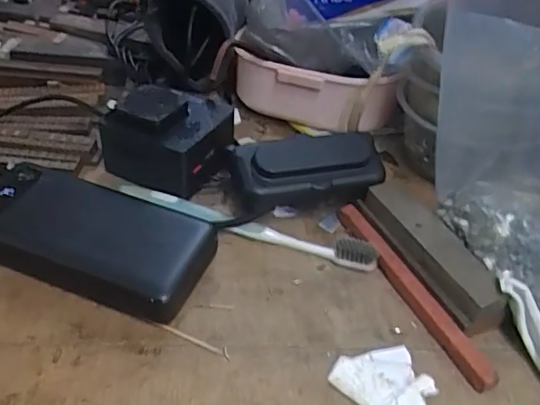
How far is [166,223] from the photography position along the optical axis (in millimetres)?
345

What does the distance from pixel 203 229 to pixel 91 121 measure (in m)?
0.181

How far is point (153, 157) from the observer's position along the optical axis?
1.270ft

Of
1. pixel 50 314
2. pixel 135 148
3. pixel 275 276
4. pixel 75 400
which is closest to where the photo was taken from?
pixel 75 400

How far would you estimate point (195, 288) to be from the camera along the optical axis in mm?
336

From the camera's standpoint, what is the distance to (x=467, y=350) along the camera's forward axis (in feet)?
1.018

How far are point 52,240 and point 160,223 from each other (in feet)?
0.215

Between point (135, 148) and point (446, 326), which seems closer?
point (446, 326)

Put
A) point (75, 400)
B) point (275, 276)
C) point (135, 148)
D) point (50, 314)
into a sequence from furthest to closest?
point (135, 148), point (275, 276), point (50, 314), point (75, 400)

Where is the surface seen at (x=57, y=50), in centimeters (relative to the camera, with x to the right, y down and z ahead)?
(-19.3, -13.8, 49.2)

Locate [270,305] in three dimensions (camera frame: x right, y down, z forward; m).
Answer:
(0.000, 0.063, 0.336)

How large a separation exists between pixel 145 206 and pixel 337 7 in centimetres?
23.1

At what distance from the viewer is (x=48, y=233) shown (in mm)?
323

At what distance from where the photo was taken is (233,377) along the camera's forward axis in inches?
11.71

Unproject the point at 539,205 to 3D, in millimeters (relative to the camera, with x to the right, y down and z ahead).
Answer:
(182, 2, 379)

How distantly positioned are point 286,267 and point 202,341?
78mm

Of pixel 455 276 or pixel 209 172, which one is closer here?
pixel 455 276

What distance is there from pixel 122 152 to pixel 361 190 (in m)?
0.175

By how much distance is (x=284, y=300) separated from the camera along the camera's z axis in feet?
1.120

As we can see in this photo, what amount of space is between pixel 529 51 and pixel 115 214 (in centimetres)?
27.0

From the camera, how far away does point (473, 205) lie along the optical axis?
14.80 inches

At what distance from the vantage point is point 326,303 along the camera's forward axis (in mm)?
339
